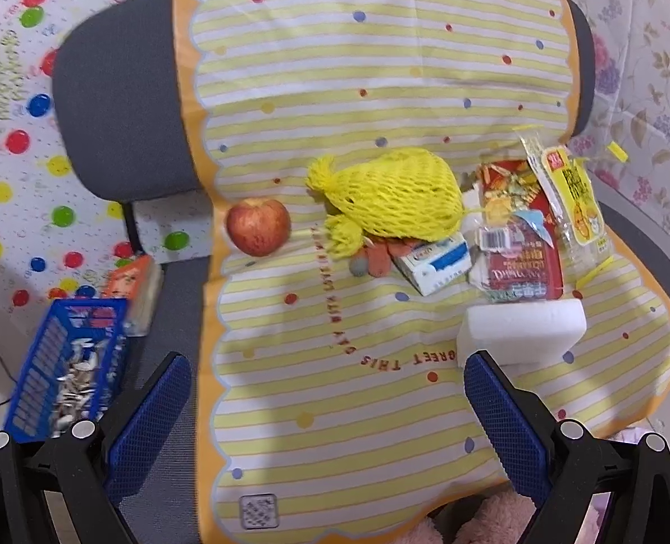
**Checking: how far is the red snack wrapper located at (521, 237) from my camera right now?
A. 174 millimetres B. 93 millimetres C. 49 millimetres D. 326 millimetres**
D

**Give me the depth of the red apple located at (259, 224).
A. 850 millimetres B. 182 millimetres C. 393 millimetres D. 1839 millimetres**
C

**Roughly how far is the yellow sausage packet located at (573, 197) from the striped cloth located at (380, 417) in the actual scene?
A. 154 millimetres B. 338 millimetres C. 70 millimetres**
B

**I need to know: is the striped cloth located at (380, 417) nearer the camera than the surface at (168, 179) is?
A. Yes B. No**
A

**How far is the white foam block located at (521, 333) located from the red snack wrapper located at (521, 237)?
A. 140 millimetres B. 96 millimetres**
A

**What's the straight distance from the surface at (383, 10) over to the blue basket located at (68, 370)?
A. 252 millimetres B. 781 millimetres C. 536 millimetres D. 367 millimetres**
C

